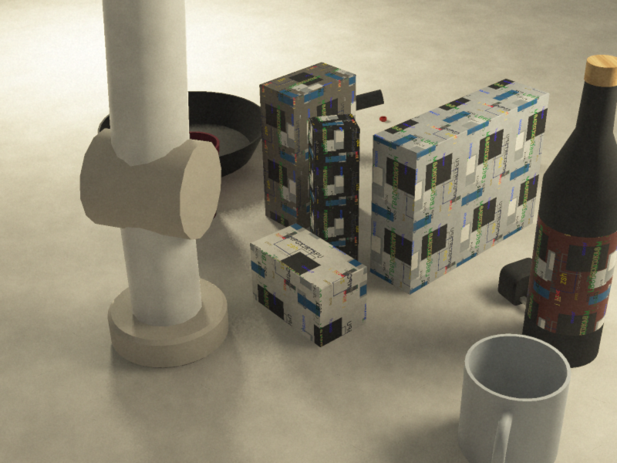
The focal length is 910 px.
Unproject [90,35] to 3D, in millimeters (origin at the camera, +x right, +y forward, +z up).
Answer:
(-419, 1749, 377)

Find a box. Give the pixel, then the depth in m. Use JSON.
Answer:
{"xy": [335, 180], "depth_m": 0.958}

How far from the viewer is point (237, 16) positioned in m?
1.83

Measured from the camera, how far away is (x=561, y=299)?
85.1 centimetres

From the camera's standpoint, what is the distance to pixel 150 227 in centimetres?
83.2

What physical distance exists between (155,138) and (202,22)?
1.05m

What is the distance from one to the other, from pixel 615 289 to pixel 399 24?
0.92 meters

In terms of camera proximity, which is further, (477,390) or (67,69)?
(67,69)

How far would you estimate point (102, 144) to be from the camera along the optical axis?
0.83 metres

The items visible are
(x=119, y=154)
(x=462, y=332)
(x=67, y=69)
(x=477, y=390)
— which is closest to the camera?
(x=477, y=390)

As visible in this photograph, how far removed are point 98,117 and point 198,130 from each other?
0.574 ft

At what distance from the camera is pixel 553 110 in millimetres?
1411

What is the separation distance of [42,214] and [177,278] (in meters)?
0.36

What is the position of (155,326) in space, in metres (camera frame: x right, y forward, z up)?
(-0.151, 0.900, -0.094)

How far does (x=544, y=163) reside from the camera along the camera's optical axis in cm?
126.1

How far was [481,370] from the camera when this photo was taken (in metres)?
0.81

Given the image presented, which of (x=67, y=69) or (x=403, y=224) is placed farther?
(x=67, y=69)

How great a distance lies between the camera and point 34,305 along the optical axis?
0.99 meters
